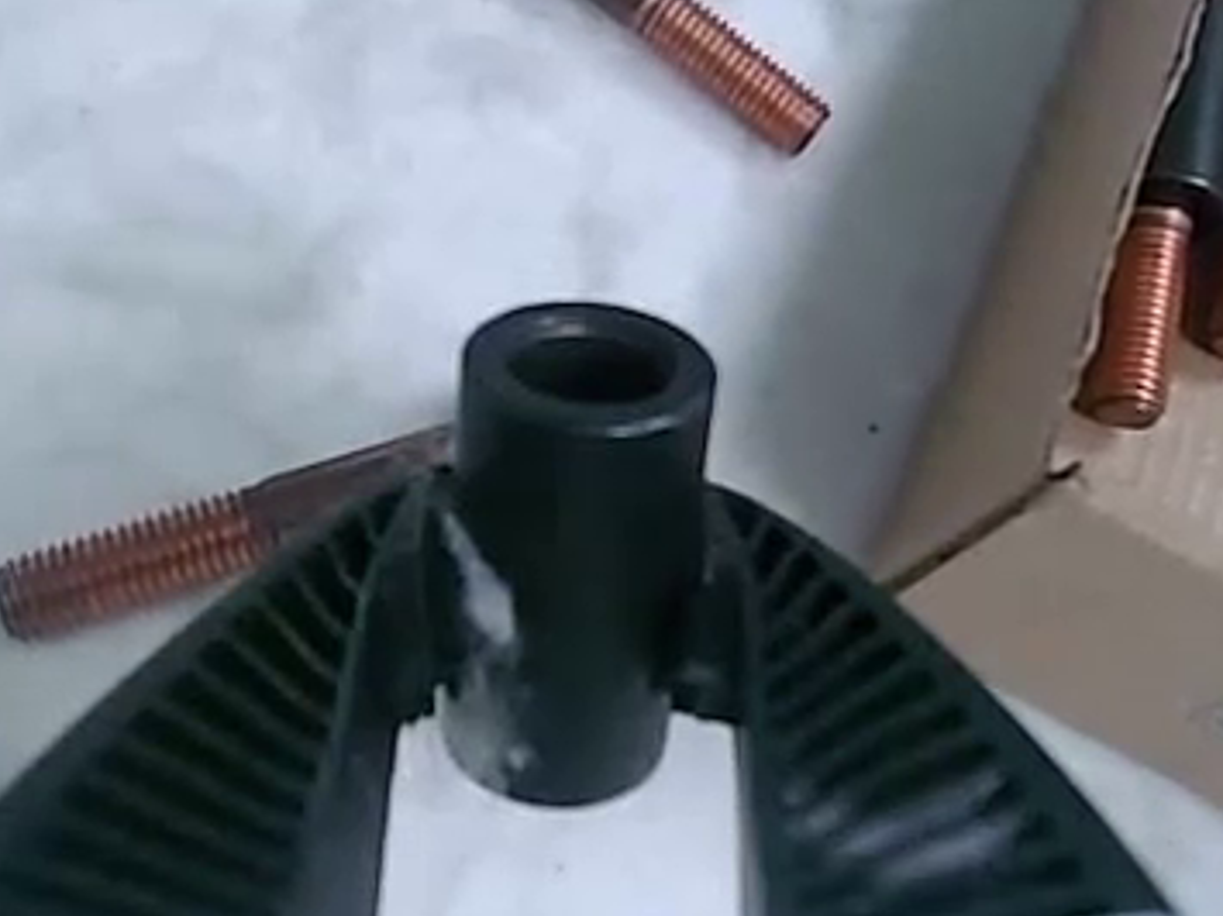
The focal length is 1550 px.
Longest visible extent of the sleeve (inches)? Answer: 1.7
Does the sleeve fit in 2 inches of space side to side? Answer: yes
How far into the scene is the sleeve, counting from the camera (inches)? Answer: 4.6
